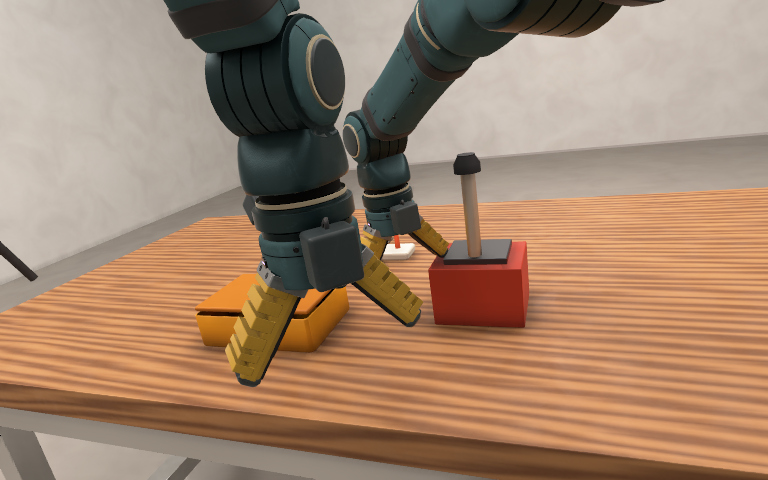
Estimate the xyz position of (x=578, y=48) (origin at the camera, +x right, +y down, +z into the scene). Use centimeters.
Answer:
(221.0, -217.6, 547.7)

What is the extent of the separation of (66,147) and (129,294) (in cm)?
429.0

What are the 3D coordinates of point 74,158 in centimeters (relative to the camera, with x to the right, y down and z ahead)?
(-291.0, -76.6, 453.3)

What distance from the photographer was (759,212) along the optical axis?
3.142 ft

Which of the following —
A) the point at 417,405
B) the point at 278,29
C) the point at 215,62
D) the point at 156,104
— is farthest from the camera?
the point at 156,104

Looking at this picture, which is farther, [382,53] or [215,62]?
[382,53]

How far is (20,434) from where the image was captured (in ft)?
3.175

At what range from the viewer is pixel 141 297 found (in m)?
1.010

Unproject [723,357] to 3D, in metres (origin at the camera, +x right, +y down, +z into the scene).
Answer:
(0.389, 0.135, 0.552)

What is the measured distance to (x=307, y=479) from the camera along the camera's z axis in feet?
4.842

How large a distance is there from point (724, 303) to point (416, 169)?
5.498m

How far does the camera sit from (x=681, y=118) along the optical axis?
5386 mm

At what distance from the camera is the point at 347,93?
6541 millimetres

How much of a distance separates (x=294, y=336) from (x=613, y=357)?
0.420m

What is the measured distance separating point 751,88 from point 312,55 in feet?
20.948

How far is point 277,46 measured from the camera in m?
0.266

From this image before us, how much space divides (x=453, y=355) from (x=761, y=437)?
321mm

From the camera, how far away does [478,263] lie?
0.679 m

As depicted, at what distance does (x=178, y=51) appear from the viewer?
580.3cm

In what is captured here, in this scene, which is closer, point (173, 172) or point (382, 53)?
point (173, 172)

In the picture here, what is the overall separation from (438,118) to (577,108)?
1676 mm

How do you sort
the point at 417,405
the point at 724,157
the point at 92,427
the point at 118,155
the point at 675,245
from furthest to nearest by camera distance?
the point at 118,155, the point at 724,157, the point at 675,245, the point at 92,427, the point at 417,405

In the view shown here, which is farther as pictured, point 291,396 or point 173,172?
point 173,172
